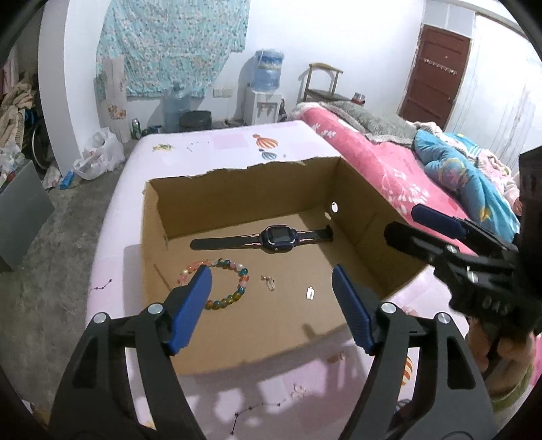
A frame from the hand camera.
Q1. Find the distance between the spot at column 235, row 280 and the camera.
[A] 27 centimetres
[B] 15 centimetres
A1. [A]

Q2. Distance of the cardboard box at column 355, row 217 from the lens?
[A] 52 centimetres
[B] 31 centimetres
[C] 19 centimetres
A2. [B]

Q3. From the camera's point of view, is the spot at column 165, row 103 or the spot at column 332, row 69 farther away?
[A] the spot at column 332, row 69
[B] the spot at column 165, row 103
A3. [A]

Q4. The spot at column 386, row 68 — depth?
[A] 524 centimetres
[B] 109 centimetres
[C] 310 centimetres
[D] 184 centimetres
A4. [D]

